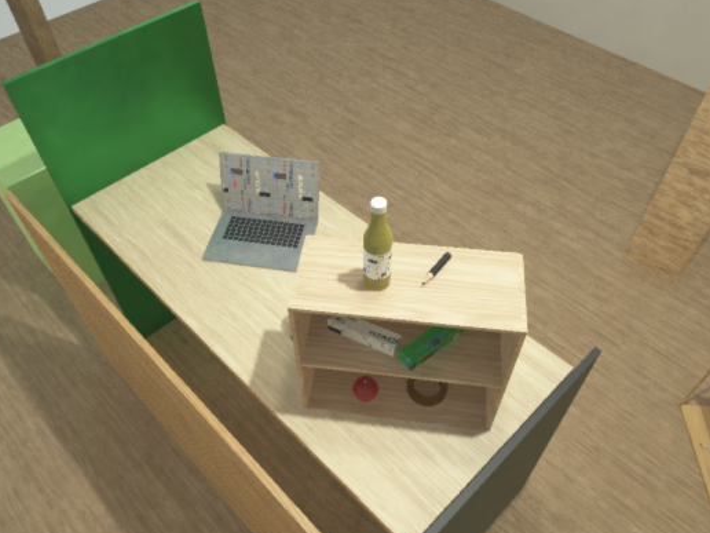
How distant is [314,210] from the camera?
6.630 ft

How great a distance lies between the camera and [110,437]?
96.90 inches

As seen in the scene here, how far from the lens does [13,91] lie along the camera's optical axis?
1.773 meters

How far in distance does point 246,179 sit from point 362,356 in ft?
2.856

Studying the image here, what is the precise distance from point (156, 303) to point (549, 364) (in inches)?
71.38

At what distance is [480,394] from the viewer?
1.597 m

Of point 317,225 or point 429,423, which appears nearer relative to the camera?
point 429,423

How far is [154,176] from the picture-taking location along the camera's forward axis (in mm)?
2225

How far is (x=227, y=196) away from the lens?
205.2 cm

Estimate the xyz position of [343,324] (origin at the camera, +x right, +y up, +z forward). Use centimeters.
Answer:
(-2.9, -14.2, 143.8)

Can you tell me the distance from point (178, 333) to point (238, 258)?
105.8 cm

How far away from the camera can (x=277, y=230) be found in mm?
2013

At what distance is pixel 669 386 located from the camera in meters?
2.608

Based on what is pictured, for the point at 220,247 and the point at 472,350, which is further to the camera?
the point at 220,247

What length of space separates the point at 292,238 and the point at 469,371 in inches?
32.99

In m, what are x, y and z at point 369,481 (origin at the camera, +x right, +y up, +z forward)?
(0.036, -0.535, 1.451)
